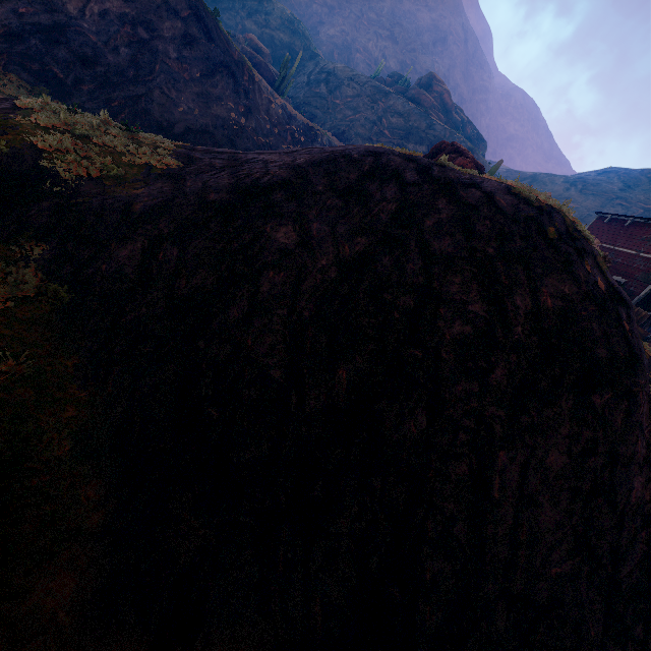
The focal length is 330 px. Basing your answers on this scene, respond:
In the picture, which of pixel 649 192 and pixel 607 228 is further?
pixel 649 192

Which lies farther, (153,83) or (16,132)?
(153,83)

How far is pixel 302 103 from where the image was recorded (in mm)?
47812

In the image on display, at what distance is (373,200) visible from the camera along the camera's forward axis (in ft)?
30.4

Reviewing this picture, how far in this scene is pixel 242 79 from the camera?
87.6ft

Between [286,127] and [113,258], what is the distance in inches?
1131

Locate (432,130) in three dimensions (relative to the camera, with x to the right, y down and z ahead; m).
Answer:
(14.75, -26.78, 44.75)

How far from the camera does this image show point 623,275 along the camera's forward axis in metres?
19.6

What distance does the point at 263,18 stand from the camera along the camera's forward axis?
2087 inches

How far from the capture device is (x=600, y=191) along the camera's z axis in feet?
173

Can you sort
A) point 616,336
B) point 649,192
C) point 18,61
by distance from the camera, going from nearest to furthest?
point 616,336
point 18,61
point 649,192

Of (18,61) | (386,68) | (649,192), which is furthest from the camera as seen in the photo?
(386,68)

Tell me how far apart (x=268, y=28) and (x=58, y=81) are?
50176mm

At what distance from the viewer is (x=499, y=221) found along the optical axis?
807cm

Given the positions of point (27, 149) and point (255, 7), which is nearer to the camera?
point (27, 149)

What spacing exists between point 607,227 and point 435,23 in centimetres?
8588

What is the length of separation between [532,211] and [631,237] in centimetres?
1860

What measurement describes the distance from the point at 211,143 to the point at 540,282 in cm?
2327

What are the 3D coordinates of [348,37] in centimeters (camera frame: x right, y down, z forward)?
(479, -6035, 6812)

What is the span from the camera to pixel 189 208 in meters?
8.80

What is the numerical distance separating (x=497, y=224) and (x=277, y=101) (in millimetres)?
31038

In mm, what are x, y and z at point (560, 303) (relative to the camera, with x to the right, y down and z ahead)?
(4875, -453, 6738)

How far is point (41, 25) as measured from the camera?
57.6 feet
